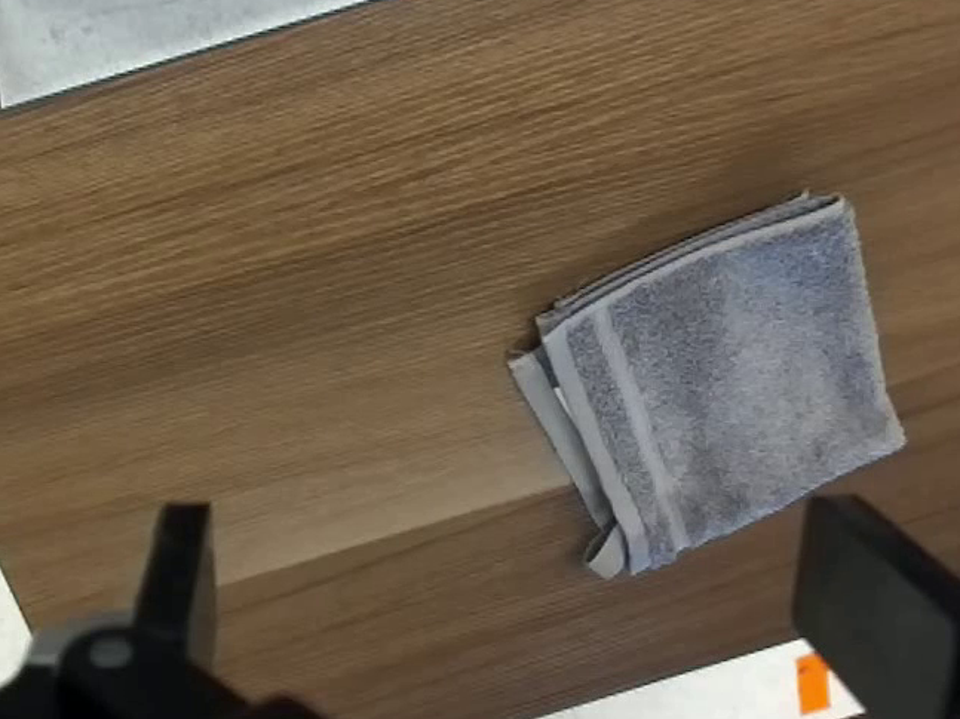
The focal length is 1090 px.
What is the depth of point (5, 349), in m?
0.561
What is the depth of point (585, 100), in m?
0.546
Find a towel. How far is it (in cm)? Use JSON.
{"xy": [735, 363], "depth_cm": 61.8}
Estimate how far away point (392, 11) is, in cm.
51.2
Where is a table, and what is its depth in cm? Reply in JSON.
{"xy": [267, 283], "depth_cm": 56.7}
